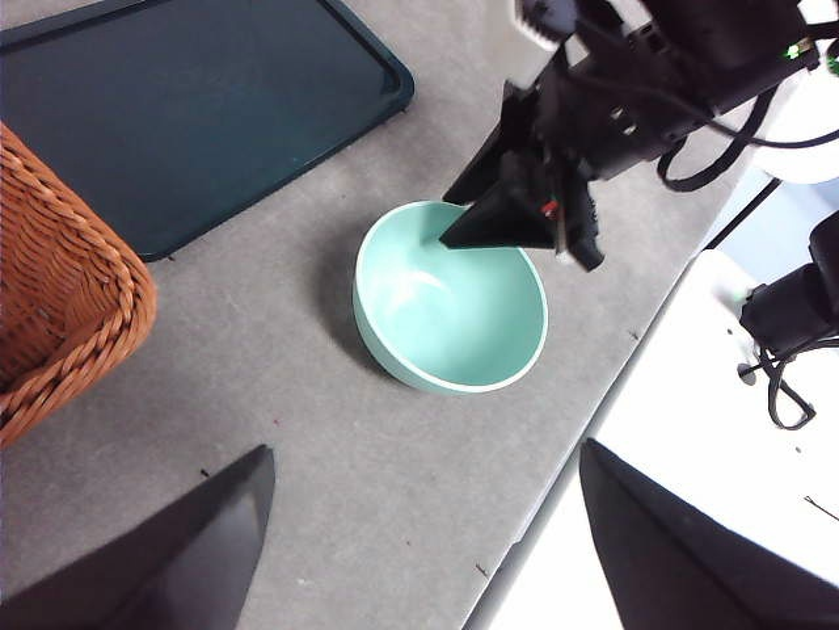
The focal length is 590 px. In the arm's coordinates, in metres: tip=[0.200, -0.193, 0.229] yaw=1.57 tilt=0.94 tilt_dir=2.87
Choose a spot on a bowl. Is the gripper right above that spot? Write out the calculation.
Bowl: pixel (447, 301)
Spot straight below the gripper: (289, 580)
Gap right in the picture ≈ 0.084 m
Gap up in the picture ≈ 0.172 m
Picture right, in the arm's axes = (cos(yaw), sin(yaw)) = (cos(1.57), sin(1.57)) = (0.001, 1.000)
Picture up, in the arm's axes = (-sin(yaw), cos(yaw)) = (-1.000, 0.001)
Move = gap right × picture right + gap up × picture up = 0.084 × (0.001, 1.000) + 0.172 × (-1.000, 0.001) = (-0.172, 0.084) m
Goal = tip + move = (0.200, -0.193) + (-0.172, 0.084) = (0.028, -0.109) m
Length of the move = √((-0.172)² + 0.084²) = 0.191 m
Lined up (within 0.02 m)? 0.191 ≥ 0.02, so no
